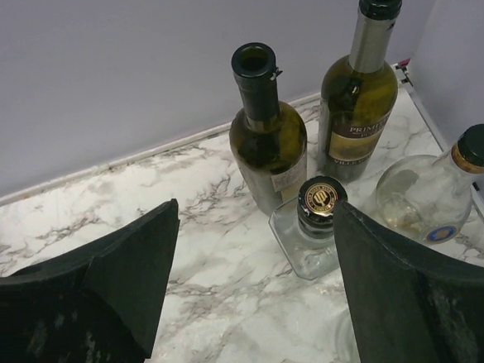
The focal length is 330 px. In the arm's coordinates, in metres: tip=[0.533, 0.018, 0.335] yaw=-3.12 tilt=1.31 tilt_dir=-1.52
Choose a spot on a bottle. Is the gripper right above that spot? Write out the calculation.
Bottle: pixel (267, 131)
Where the gripper would land: (291, 280)
Gap right in the picture ≈ -0.004 m
Gap up in the picture ≈ 0.096 m
Picture right, in the arm's axes = (cos(yaw), sin(yaw)) = (cos(-3.12), sin(-3.12)) = (-1.000, -0.022)
Picture up, in the arm's axes = (-sin(yaw), cos(yaw)) = (0.022, -1.000)
Move = gap right × picture right + gap up × picture up = -0.004 × (-1.000, -0.022) + 0.096 × (0.022, -1.000) = (0.006, -0.096) m
Target = tip + move = (0.533, 0.018) + (0.006, -0.096) = (0.539, -0.078) m
Distance to move = √(0.006² + (-0.096)²) = 0.096 m
Lined up (within 0.02 m)? 0.096 ≥ 0.02, so no
